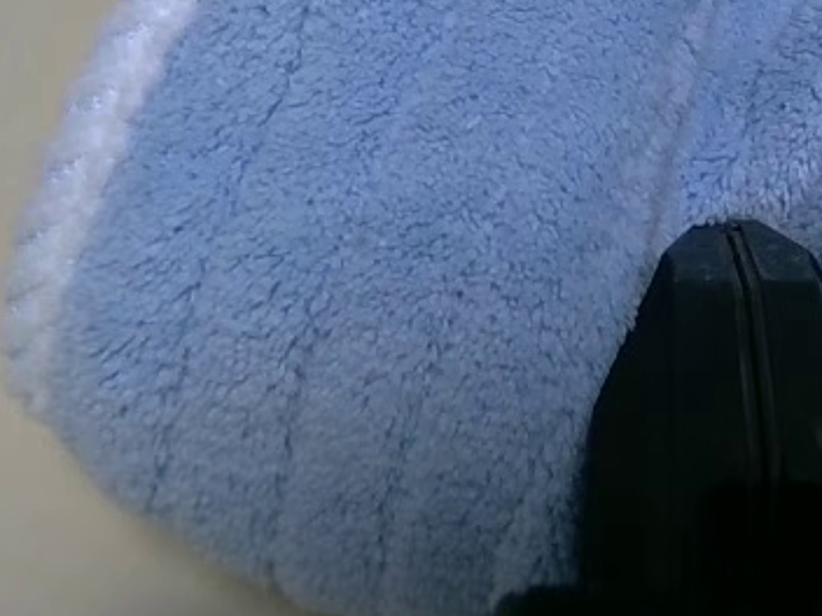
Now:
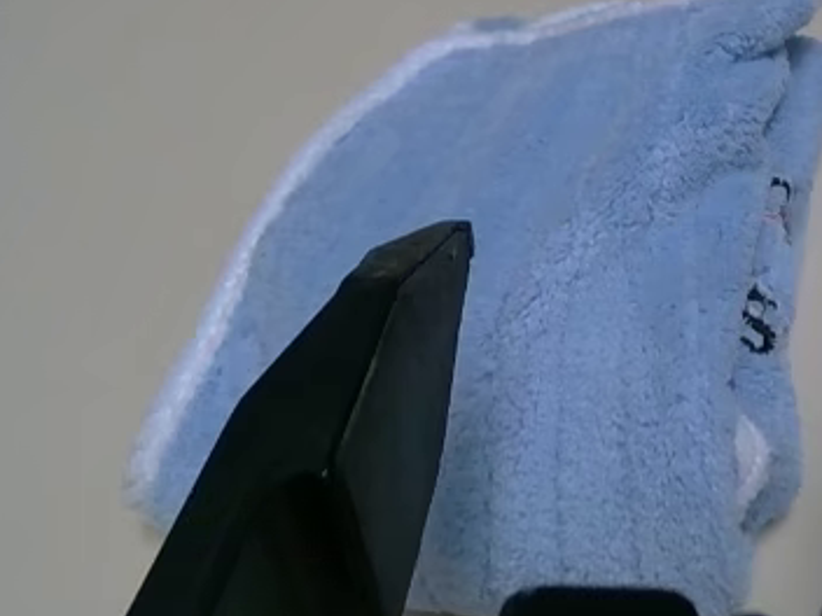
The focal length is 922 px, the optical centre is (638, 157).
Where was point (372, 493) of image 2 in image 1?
on the gripper
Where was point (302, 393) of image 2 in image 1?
on the gripper
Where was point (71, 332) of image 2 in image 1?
out of view
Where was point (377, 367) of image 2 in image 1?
on the gripper
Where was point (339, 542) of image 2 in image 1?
on the gripper
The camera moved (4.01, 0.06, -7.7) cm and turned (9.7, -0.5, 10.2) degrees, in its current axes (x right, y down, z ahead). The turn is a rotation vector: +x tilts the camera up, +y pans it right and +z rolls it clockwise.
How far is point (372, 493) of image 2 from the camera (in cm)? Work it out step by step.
Match in image 1: it moves with the camera, so can't triangulate
Estimated depth ≈ 8.4 cm
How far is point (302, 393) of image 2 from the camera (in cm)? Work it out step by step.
Match in image 1: it moves with the camera, so can't triangulate
Estimated depth ≈ 8.3 cm
